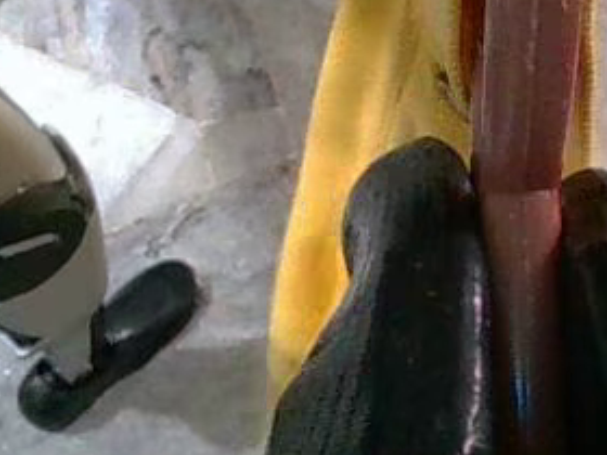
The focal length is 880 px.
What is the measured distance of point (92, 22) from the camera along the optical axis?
37.34 inches

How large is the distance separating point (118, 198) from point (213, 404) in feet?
0.730

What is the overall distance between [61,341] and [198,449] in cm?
17.7

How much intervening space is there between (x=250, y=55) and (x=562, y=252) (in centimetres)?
87.0

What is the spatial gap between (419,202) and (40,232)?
16.91 inches

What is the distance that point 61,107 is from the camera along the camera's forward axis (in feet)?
3.000

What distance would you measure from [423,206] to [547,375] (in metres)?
0.018

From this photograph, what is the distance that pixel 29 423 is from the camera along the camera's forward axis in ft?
2.640

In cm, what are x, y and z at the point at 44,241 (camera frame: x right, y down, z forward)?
(-13.4, 0.7, 48.9)

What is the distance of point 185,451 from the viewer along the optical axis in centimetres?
78.7

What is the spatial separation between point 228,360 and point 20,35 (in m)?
0.411

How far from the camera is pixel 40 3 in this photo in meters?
0.961

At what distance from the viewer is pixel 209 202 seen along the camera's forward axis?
868 mm

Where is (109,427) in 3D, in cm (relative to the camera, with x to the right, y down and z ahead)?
(-16.3, 17.3, 79.8)

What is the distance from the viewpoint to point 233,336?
821 mm

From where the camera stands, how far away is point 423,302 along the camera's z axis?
0.217ft

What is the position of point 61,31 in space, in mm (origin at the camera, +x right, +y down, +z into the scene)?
(-245, -204, 946)

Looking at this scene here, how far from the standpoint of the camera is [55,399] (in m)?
0.764
